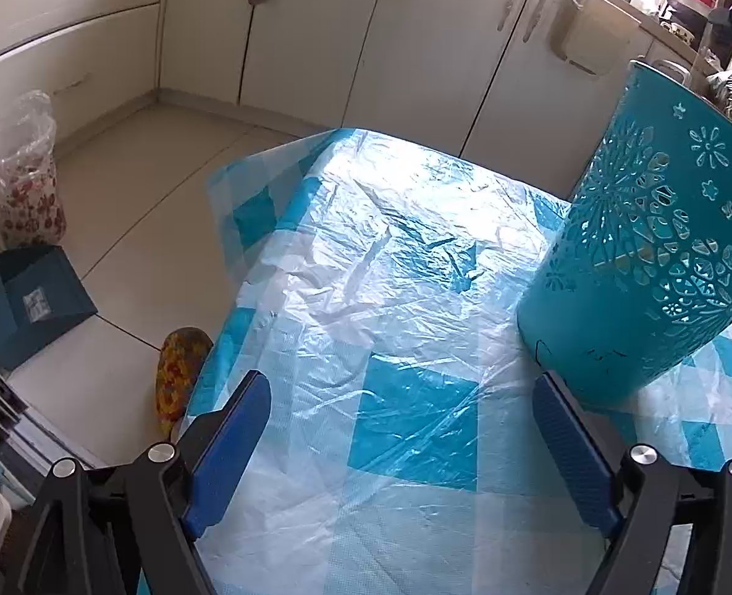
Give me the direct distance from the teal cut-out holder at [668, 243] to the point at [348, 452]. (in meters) 0.151
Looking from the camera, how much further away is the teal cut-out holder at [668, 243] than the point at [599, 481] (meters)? 0.046
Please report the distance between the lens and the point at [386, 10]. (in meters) 0.805
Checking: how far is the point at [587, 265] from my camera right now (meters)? 0.155
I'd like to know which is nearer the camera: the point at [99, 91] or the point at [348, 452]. point at [348, 452]
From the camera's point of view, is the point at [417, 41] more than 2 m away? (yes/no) no
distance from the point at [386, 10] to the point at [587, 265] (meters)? 0.995
